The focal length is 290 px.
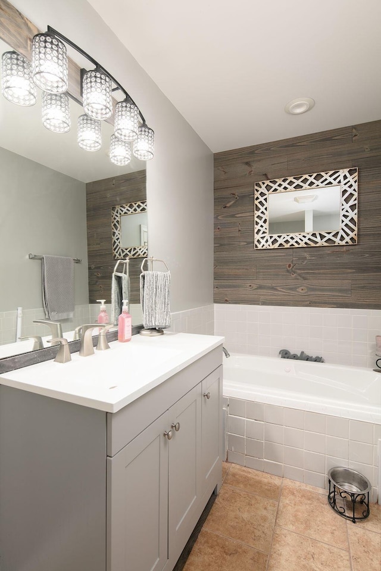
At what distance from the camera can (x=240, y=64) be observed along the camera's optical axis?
1.76 metres

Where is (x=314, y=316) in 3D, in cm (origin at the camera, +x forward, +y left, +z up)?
(264, -114, -29)

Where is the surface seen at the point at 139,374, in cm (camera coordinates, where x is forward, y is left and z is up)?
(101, 18, -32)

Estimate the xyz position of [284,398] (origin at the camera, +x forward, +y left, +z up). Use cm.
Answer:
(182, -60, -72)

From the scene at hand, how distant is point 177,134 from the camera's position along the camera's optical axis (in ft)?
7.34

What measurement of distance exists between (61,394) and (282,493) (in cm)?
154

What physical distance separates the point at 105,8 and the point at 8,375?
5.70ft

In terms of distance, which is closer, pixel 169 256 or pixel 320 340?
pixel 169 256

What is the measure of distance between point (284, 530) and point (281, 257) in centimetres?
203

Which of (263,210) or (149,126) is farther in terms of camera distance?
(263,210)

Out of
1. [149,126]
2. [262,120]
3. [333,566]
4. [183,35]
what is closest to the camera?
[333,566]

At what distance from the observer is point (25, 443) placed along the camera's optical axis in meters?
0.95

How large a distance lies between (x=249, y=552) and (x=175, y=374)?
937 millimetres

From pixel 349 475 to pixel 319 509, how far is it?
0.86ft

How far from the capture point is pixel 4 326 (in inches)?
41.7

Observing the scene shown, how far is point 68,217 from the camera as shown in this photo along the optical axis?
1342 millimetres

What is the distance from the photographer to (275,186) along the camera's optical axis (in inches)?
107

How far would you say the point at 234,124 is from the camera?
8.06 feet

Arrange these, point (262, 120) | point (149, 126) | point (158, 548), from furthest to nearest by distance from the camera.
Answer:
point (262, 120) → point (149, 126) → point (158, 548)

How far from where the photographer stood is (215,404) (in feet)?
5.12

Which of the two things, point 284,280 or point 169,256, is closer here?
point 169,256

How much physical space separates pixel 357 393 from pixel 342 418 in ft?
2.39

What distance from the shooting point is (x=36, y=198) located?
1.18 meters
